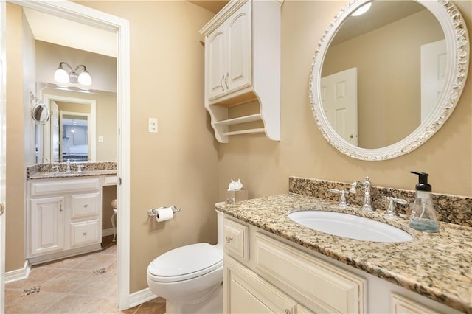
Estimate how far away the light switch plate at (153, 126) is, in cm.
173.3
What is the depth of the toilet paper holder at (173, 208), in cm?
171.8
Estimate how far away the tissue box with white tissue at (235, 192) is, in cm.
166.4
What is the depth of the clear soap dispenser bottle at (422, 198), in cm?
73.4
